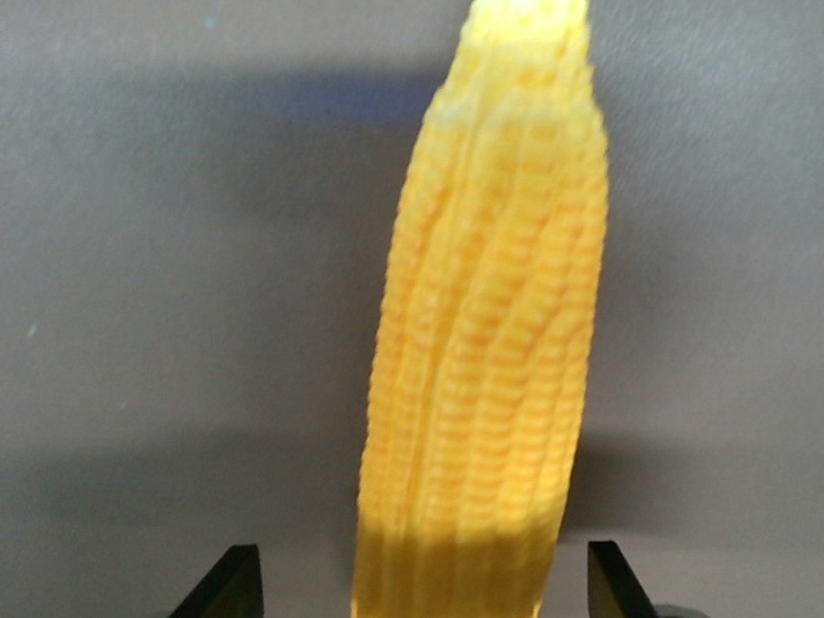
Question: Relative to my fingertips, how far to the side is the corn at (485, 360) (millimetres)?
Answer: right: 15 mm

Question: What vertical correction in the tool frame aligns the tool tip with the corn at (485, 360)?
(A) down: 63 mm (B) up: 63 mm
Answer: B

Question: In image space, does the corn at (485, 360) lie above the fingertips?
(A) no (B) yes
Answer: B

